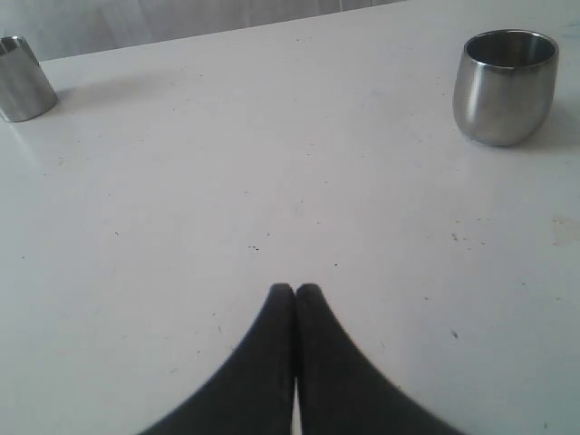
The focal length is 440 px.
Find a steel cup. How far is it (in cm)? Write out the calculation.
Location: (505, 85)
Edge pixels: (495, 146), (513, 30)
Apparent size = sqrt((513 - 495)**2 + (146 - 30)**2) = 117 px
Real size ~ 9.7 cm
Distance from the camera = focal length * real size / apparent size = 440 * 9.7 / 117 = 36.5 cm
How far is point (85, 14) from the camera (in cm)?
74.8
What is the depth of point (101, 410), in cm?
24.0
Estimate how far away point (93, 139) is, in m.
0.484
